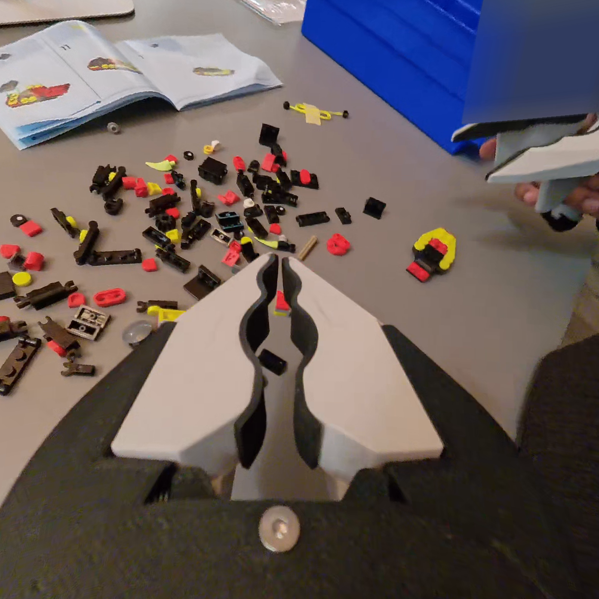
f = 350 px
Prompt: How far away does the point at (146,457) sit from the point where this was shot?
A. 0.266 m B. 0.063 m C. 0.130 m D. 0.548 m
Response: B. 0.063 m

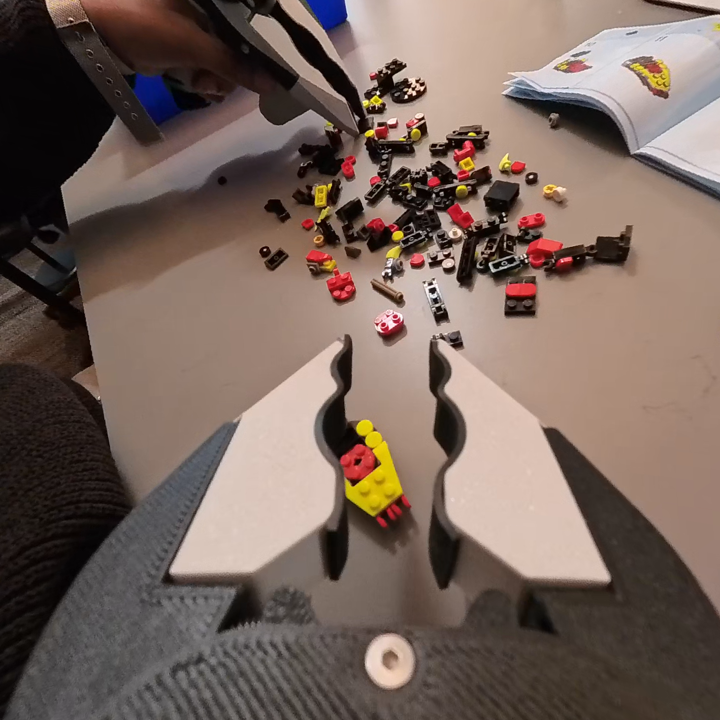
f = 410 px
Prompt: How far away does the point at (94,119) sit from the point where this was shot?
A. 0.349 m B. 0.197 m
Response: A. 0.349 m

